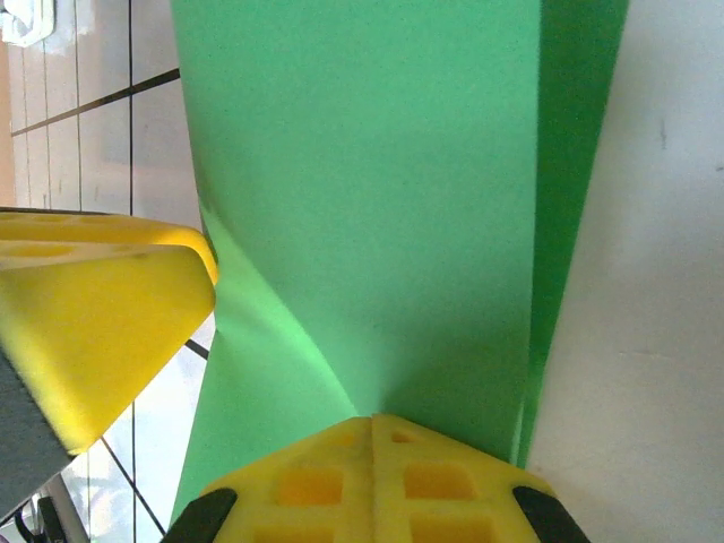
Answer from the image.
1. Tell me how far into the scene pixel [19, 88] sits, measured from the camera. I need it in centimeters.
43.1
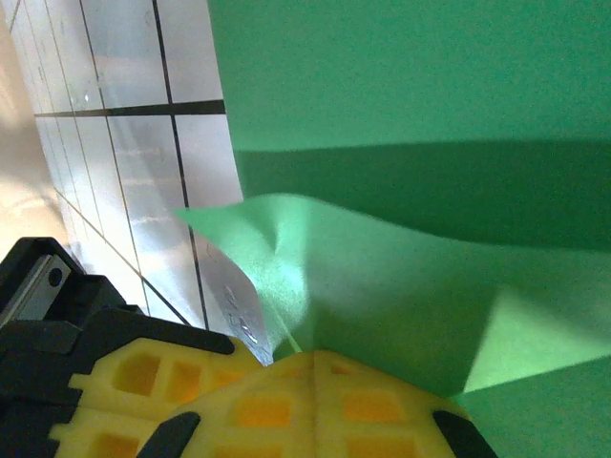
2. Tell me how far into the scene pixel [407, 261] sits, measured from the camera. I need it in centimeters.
6.6
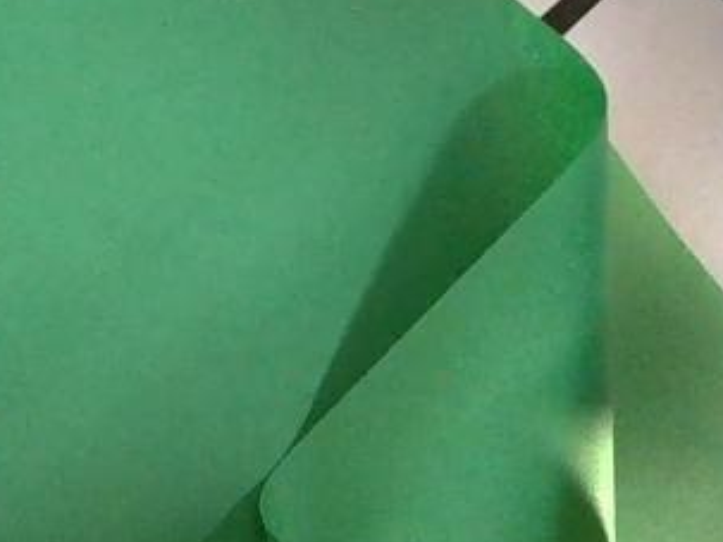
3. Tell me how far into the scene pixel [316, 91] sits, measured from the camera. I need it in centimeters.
11.2
